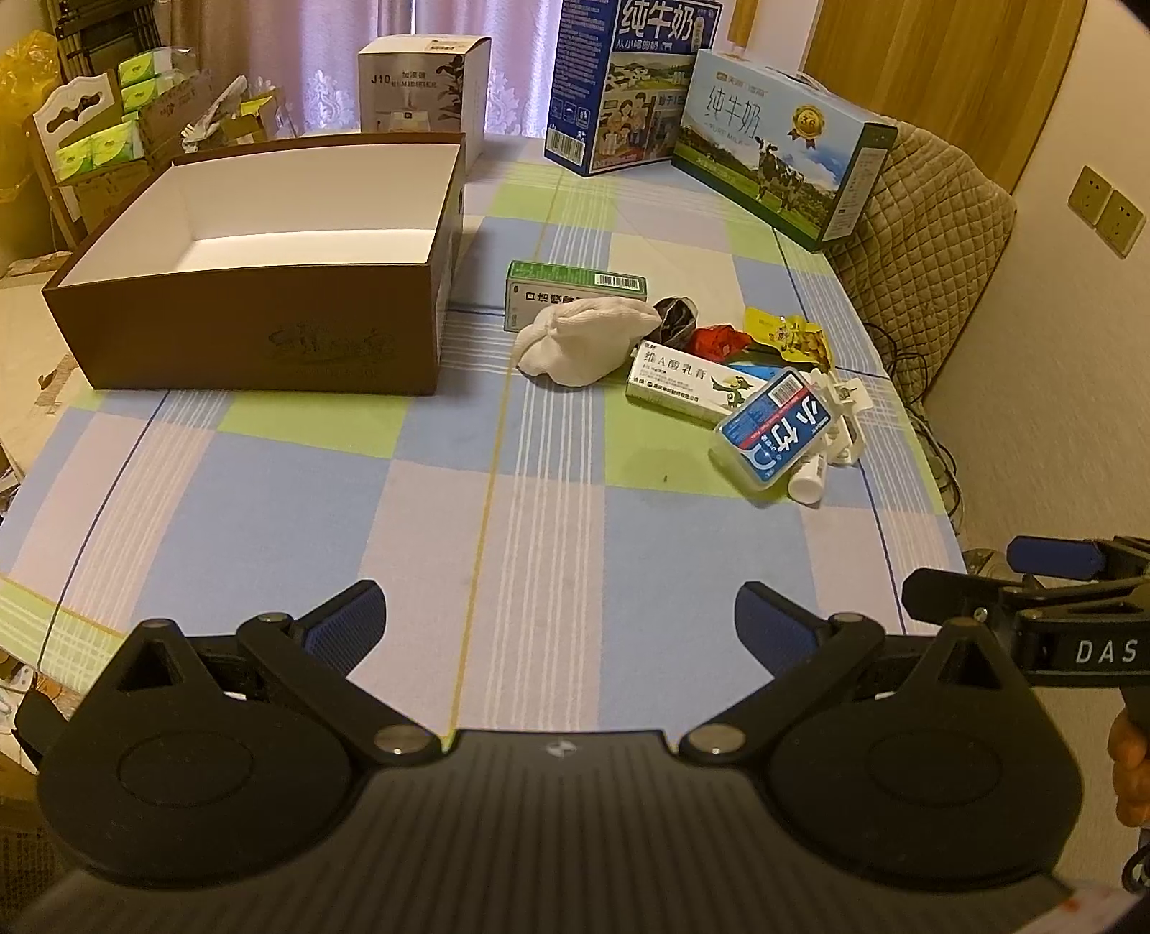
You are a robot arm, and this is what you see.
**Could you tell me how long the white cloth at (573, 342) is in the real world? No need to be exact.**
approx. 10 cm

**What's the depth to the brown box at (289, 270)? No need to be exact.**
approx. 28 cm

